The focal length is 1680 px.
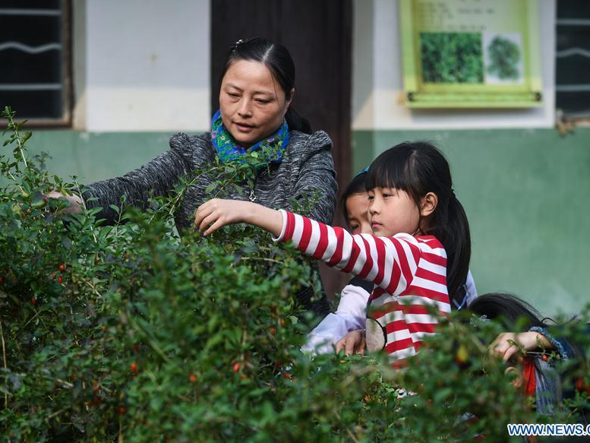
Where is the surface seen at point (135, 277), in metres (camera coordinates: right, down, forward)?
(-0.33, 0.12, 3.50)

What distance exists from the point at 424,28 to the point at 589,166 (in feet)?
5.80

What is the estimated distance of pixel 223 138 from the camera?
5056 mm

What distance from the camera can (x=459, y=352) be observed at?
2805 millimetres

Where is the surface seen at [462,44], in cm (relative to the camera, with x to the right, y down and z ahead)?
(108, -114, 1079)

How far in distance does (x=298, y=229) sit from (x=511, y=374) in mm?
963

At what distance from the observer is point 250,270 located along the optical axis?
11.7 feet

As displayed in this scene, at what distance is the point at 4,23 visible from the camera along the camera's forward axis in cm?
981

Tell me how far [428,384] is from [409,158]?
7.21ft

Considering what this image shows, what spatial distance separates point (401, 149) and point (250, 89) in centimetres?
48

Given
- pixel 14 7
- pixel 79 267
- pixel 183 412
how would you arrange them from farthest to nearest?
1. pixel 14 7
2. pixel 79 267
3. pixel 183 412

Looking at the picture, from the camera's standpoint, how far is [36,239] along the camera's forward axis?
3.87 m

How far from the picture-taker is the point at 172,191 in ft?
14.2

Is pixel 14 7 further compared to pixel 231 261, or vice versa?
pixel 14 7

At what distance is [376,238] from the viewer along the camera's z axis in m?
4.39

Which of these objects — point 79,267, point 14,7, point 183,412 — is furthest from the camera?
point 14,7

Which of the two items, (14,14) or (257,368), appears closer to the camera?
(257,368)

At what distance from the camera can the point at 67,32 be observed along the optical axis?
9.84 meters

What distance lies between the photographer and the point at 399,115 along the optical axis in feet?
34.8

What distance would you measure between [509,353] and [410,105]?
6597 millimetres

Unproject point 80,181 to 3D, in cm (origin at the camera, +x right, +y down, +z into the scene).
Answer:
(-117, -22, 914)

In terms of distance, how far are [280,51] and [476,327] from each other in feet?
5.60

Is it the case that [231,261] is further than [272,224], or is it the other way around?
[272,224]
